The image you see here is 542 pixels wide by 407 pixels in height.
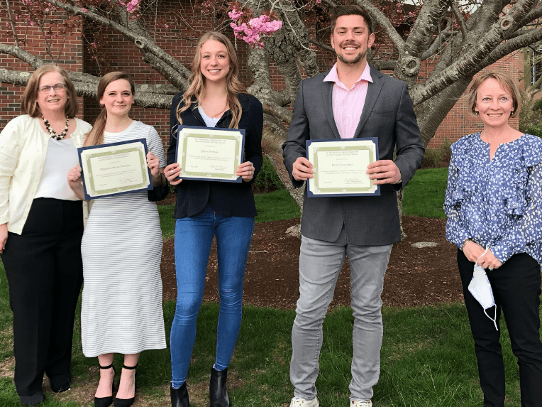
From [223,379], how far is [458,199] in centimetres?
178

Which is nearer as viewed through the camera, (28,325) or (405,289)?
(28,325)

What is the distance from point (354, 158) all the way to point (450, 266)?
374 cm

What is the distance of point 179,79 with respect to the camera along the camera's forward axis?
620 cm

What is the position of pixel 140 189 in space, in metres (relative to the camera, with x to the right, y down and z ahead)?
(-0.79, -0.09, 3.28)

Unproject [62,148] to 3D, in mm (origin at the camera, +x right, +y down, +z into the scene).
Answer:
(-1304, -345, 3409)

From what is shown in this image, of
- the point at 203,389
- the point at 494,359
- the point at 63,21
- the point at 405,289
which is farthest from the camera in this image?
the point at 63,21

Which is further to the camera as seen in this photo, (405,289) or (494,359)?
(405,289)

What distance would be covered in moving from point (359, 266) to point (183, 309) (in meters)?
1.03

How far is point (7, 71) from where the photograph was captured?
602 cm

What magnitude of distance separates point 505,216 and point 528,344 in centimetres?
66

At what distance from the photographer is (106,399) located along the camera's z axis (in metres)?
3.38

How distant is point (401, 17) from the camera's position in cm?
886

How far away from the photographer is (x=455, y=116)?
16515 millimetres

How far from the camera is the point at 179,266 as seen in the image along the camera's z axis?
10.3 feet

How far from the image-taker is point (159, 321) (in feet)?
11.5

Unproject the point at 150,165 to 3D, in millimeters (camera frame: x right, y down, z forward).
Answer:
(-727, -226, 3283)

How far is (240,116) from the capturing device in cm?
323

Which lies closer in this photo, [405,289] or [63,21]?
[405,289]

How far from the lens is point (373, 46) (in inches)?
331

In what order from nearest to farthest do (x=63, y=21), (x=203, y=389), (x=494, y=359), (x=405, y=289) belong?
1. (x=494, y=359)
2. (x=203, y=389)
3. (x=405, y=289)
4. (x=63, y=21)

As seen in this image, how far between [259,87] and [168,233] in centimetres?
368

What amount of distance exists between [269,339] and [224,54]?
227 cm
